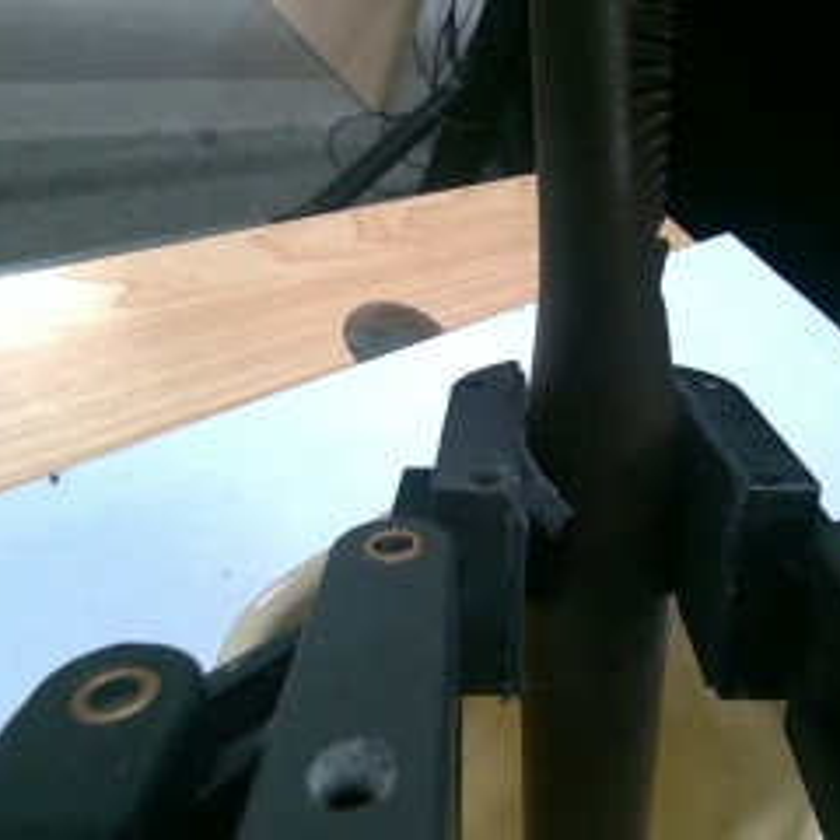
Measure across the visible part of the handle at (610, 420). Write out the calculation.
True span ≈ 1.8 cm
Opposite edges: (526, 419), (676, 421)
Span in the image = √((676 − 526)² + (421 − 419)²) = 150 px
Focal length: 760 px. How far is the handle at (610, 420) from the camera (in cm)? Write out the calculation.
Distance from the camera = focal length × true span / span in the image = 760 × 1.8 / 150 = 9.1 cm
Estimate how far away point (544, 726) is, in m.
0.101
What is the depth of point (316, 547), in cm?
23.6
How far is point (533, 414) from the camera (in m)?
0.092
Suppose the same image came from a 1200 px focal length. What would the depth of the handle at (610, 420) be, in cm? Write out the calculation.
Distance from the camera = focal length × true span / span in the image = 1200 × 1.8 / 150 = 14.4 cm
